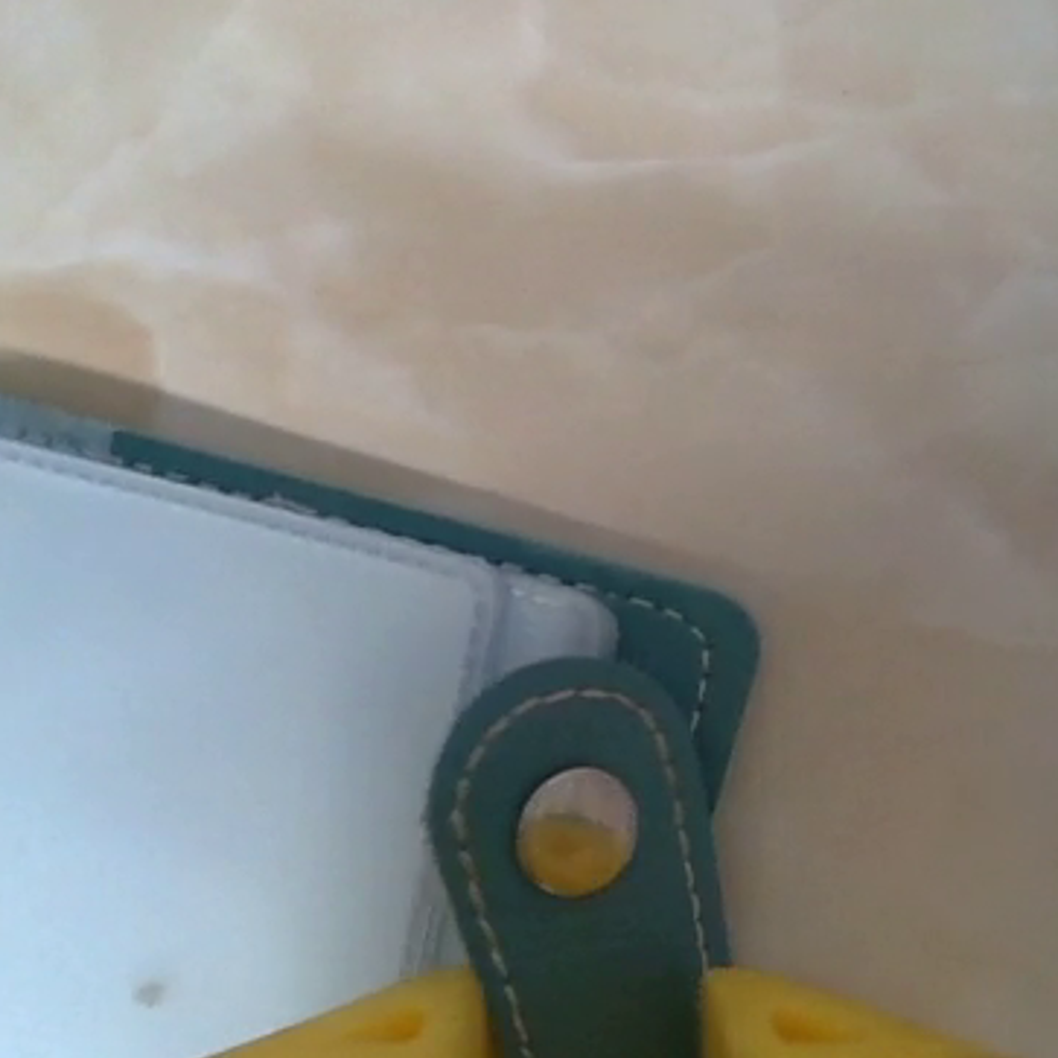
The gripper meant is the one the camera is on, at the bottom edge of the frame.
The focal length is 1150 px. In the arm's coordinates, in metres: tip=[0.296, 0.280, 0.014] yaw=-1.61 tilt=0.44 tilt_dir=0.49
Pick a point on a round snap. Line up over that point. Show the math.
Round snap: at (575, 835)
Going straight down, the gripper lands at: (605, 1025)
Offset right in the picture ≈ 0.000 m
Offset up in the picture ≈ 0.018 m
Picture right, in the arm's axes = (cos(yaw), sin(yaw)) = (cos(-1.61), sin(-1.61)) = (-0.039, -0.999)
Picture up, in the arm's axes = (-sin(yaw), cos(yaw)) = (0.999, -0.039)
Move = offset right × picture right + offset up × picture up = 0.000 × (-0.039, -0.999) + 0.018 × (0.999, -0.039) = (0.018, -0.001) m
Goal = tip + move = (0.296, 0.280) + (0.018, -0.001) = (0.314, 0.279) m
Distance to move = √(0.018² + (-0.001)²) = 0.018 m
Lined up to begin with (within 0.02 m)? 0.018 < 0.02, so yes
